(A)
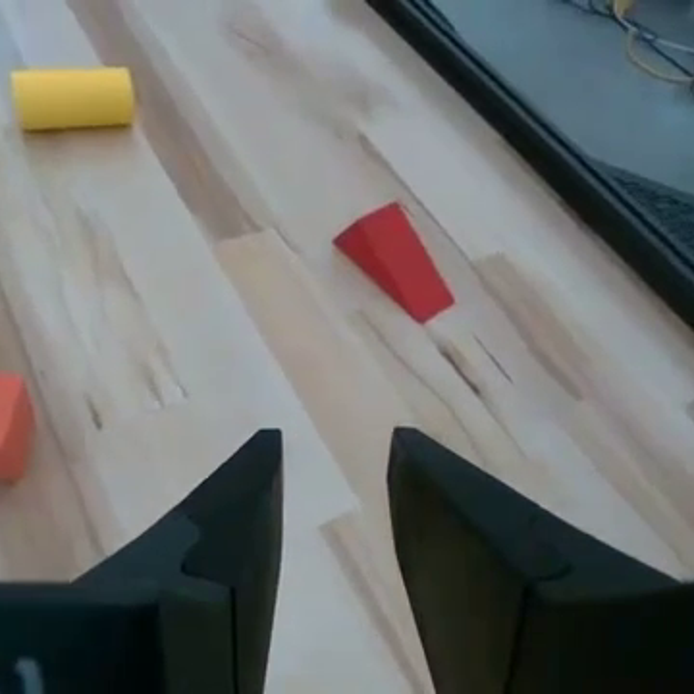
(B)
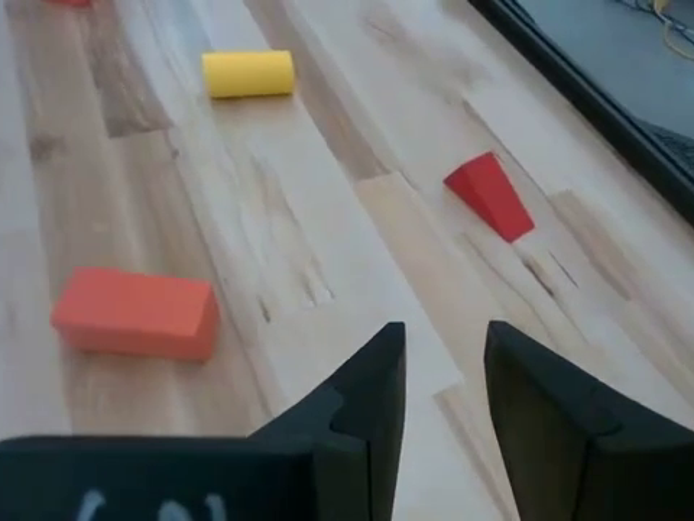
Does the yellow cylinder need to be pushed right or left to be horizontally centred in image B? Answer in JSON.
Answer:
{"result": "right"}
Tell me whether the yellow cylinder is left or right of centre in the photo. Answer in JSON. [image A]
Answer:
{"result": "left"}
